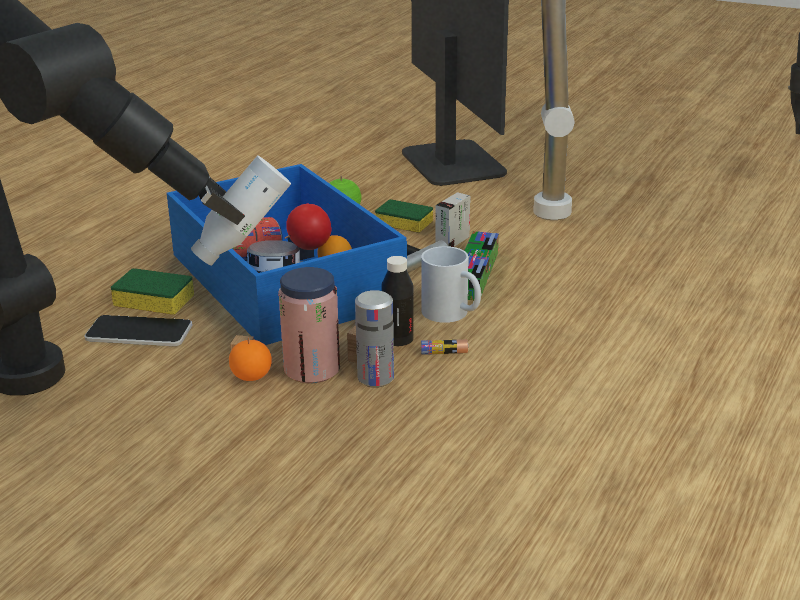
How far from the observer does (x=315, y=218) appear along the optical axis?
6.007 feet

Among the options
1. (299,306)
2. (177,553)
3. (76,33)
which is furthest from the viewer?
(299,306)

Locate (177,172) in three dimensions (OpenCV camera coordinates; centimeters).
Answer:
(-23.2, -13.3, 118.8)

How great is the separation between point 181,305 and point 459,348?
47.3cm

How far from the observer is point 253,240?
1920mm

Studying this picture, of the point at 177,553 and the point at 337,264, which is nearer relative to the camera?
the point at 177,553

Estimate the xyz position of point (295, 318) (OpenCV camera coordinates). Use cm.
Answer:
(-14.6, 2.6, 159.3)

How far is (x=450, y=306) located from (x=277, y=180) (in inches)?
23.99

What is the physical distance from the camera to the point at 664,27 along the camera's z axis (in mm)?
3375

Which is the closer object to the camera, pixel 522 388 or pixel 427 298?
pixel 522 388

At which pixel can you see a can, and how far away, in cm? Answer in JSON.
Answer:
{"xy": [272, 255], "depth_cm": 182.6}

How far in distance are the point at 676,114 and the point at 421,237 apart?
0.909 metres

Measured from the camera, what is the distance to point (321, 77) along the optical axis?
117.03 inches

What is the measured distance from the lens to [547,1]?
6.461 ft

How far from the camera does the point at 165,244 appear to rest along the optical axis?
207.3 centimetres

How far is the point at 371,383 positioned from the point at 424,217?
56.1cm

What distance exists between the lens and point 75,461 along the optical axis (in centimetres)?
148.5

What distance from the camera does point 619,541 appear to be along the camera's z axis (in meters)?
1.332

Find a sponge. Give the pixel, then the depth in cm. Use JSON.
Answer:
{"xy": [152, 291], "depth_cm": 183.1}
